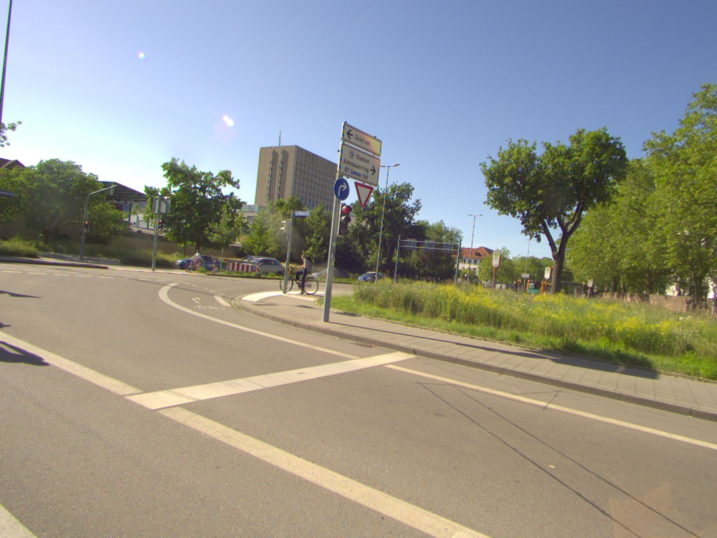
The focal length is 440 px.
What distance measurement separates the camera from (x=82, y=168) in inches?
1765

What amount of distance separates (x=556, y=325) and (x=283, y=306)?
868 centimetres

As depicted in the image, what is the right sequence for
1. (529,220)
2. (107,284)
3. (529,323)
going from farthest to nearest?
(529,220), (107,284), (529,323)

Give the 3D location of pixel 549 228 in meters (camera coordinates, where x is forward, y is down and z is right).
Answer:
(25.31, -2.26, 11.11)

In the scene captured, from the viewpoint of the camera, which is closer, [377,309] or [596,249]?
[377,309]

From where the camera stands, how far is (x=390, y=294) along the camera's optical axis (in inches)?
610

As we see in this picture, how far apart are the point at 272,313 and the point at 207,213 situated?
4164cm

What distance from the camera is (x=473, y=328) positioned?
12620mm

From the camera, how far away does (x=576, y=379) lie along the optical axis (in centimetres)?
815

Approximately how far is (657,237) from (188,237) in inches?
1817

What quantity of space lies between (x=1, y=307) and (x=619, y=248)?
44.1 meters

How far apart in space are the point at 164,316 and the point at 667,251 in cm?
4300

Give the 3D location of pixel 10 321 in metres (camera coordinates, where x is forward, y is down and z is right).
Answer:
(7.89, 0.87, -6.02)

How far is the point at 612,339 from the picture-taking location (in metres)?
11.5

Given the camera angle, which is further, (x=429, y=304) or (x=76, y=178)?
(x=76, y=178)

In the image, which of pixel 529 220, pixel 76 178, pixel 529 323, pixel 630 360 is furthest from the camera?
pixel 76 178

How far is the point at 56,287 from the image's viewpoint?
13.6 m

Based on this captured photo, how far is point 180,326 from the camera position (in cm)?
957

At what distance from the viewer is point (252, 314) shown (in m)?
13.3

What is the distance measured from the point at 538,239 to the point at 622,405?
19.7m

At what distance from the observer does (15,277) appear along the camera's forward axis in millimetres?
14574

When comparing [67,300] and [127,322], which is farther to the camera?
[67,300]

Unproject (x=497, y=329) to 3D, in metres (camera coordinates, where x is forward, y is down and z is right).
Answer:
(12.86, 1.72, 4.11)
